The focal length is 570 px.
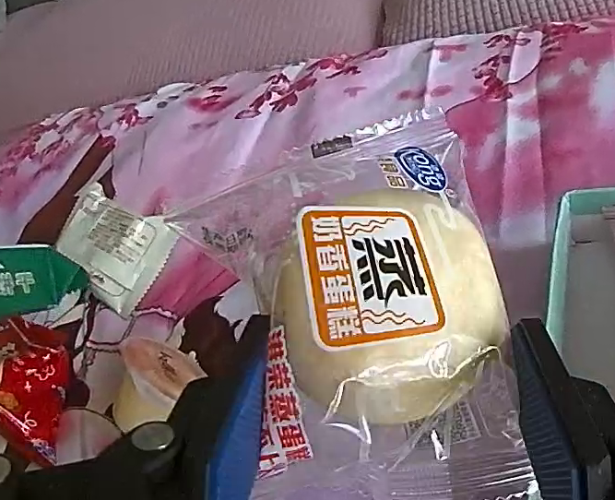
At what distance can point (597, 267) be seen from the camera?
0.666 ft

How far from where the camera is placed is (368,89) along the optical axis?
0.338m

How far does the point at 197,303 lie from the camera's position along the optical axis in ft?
0.942

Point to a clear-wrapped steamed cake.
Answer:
(379, 314)

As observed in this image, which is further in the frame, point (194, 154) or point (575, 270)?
point (194, 154)

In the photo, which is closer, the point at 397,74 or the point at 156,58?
the point at 397,74

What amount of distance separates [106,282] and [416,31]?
0.292 meters

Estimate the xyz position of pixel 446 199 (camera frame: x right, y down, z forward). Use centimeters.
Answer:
(3.3, -1.2, 13.3)

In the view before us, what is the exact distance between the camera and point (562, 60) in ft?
0.944

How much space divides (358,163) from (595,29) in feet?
0.800

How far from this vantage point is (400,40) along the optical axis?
0.425m

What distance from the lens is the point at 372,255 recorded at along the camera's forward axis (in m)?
0.117

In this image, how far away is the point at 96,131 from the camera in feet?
1.475

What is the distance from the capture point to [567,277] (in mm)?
205

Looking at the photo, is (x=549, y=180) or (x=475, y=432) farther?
(x=549, y=180)

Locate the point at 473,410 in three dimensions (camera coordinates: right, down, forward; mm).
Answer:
(37, 38, 123)

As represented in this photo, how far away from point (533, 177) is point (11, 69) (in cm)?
77.2

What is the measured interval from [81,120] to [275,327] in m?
0.438
